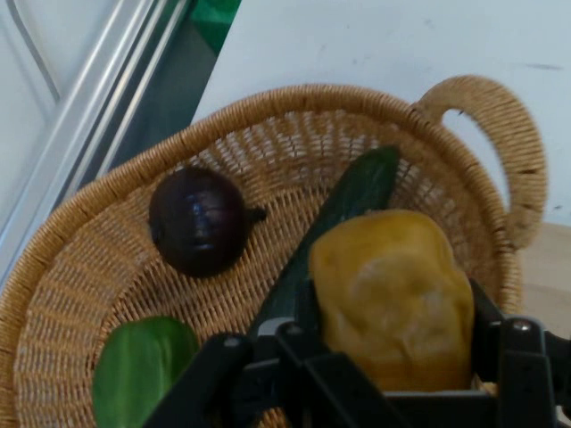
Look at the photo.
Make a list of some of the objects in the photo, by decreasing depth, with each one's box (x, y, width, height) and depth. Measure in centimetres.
brown wicker basket: [0, 76, 546, 351], 43.3 cm
green cucumber: [248, 146, 152, 191], 36.7 cm
green bell pepper: [92, 317, 106, 111], 34.6 cm

